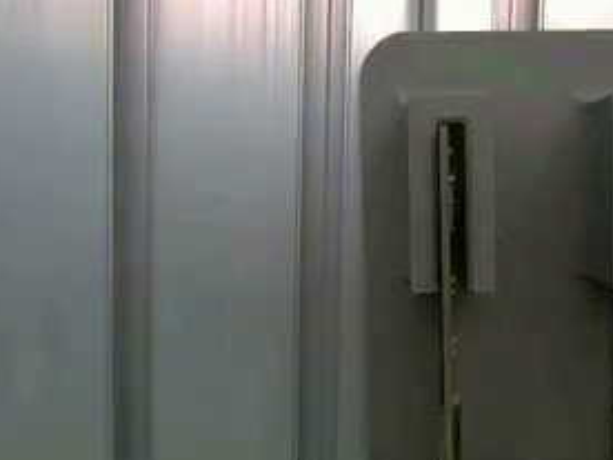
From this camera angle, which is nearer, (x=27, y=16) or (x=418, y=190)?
(x=418, y=190)

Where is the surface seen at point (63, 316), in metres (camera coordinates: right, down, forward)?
(-0.051, 0.018, 0.191)

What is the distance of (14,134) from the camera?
0.191m

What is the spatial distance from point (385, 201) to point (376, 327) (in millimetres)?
26

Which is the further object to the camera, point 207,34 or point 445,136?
point 207,34

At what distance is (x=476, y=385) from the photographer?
0.175 meters

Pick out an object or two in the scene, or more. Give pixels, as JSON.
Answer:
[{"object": "ram", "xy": [449, 361]}]

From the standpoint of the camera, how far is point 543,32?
0.172 meters

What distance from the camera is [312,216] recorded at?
185 millimetres

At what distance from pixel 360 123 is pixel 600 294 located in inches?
2.35

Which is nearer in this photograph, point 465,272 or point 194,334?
point 465,272

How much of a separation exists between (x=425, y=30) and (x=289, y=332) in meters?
0.069

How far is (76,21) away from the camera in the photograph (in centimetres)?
18.8

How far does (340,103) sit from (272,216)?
0.028m

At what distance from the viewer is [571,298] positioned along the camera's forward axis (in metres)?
0.173

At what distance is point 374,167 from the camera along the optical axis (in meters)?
0.177

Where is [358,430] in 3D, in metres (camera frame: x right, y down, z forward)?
(0.011, 0.043, 0.186)

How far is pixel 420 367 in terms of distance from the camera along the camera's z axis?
17.6 centimetres
